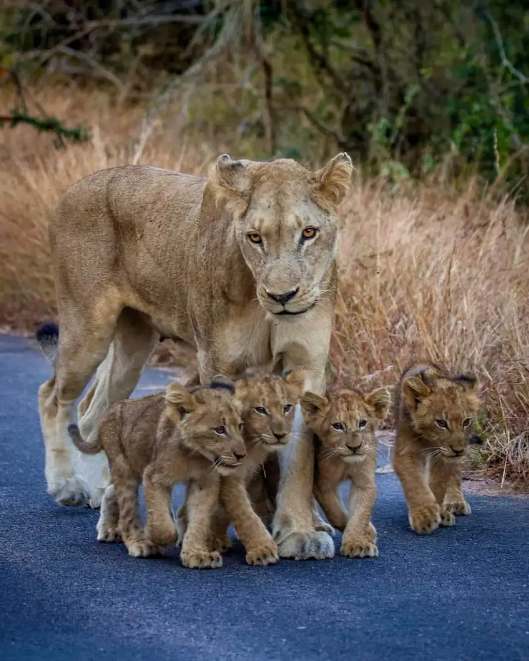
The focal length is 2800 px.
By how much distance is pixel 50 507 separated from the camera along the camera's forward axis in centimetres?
1537

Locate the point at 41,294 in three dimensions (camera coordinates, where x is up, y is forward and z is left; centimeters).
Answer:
(37, 2839, 226)

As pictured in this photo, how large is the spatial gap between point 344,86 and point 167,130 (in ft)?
19.6

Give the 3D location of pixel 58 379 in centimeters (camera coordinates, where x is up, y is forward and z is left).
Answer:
(-29, 1641, 121)

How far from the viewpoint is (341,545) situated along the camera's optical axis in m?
13.1

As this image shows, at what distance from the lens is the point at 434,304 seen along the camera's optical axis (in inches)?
750

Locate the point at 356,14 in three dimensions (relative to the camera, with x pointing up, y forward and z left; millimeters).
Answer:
(4517, 39969, -1313)

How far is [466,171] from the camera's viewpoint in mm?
32094

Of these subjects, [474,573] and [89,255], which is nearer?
[474,573]

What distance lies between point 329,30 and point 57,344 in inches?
887

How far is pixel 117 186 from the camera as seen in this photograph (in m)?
16.6

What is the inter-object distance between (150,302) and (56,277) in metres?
1.09

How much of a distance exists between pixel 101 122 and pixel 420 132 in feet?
20.2

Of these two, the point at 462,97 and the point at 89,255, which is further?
the point at 462,97

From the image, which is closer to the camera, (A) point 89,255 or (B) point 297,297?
(B) point 297,297

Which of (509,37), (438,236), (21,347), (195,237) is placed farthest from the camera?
(509,37)

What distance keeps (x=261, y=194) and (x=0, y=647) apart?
411 cm

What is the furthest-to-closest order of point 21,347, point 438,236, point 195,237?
point 21,347
point 438,236
point 195,237

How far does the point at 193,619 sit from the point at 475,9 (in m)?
28.3

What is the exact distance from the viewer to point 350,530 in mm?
13008

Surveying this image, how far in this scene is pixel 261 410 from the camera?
41.6 ft

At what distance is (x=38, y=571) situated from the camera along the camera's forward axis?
12.2 metres

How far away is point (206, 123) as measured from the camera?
134 ft
